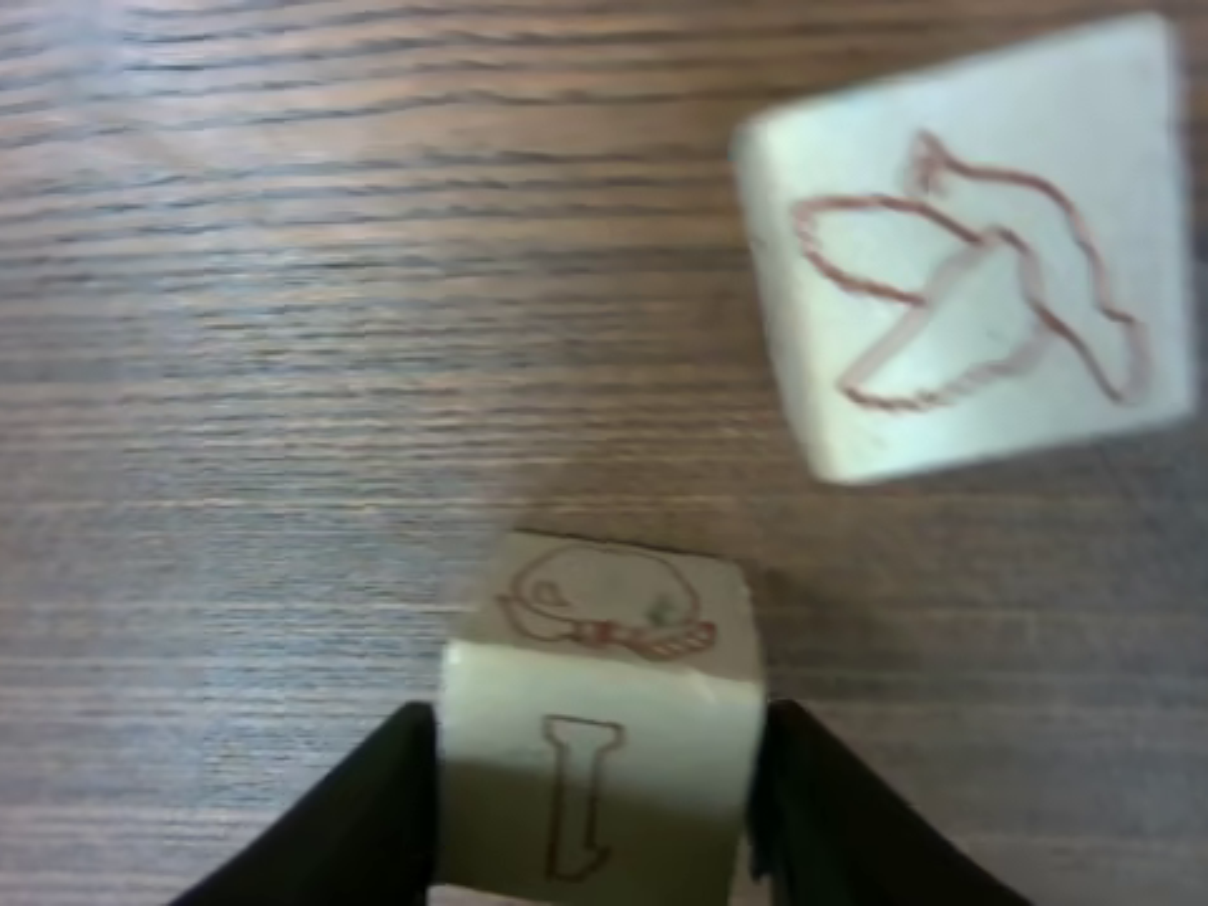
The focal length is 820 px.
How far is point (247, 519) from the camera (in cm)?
10.9
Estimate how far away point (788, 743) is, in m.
0.081
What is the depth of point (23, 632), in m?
0.118
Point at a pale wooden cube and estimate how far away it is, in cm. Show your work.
Pixel: (967, 187)
Edges: (947, 65), (1022, 451)
Size in the image = sqrt((1022 - 947)**2 + (451 - 65)**2) = 393 px
True size ~ 3.0 cm
Depth = focal length * true size / size in the image = 820 * 3.0 / 393 = 6.3 cm
